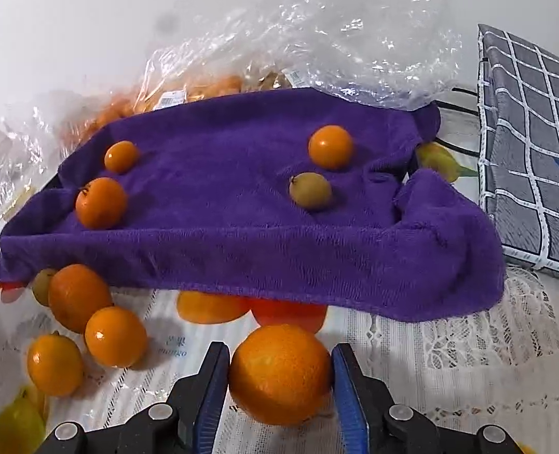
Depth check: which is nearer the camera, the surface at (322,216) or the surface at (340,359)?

The surface at (340,359).

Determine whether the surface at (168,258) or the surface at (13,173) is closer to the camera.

The surface at (168,258) is closer.

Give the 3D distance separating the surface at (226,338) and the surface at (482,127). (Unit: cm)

Approximately 24.6 centimetres.

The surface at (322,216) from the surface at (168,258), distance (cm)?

That's roughly 9.1 centimetres.

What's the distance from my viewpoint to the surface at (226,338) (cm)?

The camera is 14.7 centimetres from the surface at (226,338).

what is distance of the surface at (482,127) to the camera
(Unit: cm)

21.5 centimetres from the camera.

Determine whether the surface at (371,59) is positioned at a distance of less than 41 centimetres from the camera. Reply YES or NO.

YES.

